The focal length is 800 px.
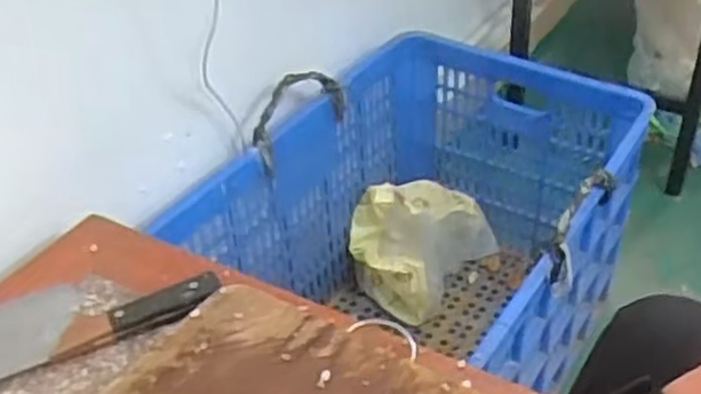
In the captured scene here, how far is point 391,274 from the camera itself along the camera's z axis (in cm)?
120.1

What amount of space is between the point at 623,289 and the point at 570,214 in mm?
651

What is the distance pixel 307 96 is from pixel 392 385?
60.4 cm

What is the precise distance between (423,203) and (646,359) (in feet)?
2.48

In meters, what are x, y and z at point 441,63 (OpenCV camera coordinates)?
(0.144, -0.208, 1.248)

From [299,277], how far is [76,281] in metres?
0.49

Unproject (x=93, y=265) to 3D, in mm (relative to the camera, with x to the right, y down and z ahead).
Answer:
(-232, 63, 763)

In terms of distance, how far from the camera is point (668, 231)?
58.93 inches

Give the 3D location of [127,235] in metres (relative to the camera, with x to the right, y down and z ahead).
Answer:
(-0.205, 0.037, 0.778)

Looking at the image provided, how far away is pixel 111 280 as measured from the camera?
75.5cm

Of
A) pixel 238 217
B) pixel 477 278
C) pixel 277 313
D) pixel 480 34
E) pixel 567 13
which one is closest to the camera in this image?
pixel 277 313

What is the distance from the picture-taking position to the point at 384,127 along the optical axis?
129.9 cm

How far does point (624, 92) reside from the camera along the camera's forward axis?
3.699 feet

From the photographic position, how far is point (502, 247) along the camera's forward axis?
1404 millimetres

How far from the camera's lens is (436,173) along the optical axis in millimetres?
1428

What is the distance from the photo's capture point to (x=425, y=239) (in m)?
1.30

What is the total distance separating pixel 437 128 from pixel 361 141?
18.8cm

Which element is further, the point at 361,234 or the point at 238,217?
the point at 361,234

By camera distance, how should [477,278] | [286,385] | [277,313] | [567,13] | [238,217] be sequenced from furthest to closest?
[567,13], [477,278], [238,217], [277,313], [286,385]

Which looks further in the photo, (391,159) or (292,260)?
(391,159)

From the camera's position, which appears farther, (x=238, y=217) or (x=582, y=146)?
(x=582, y=146)

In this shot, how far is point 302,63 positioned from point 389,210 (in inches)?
33.33

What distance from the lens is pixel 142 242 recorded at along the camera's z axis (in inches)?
30.36
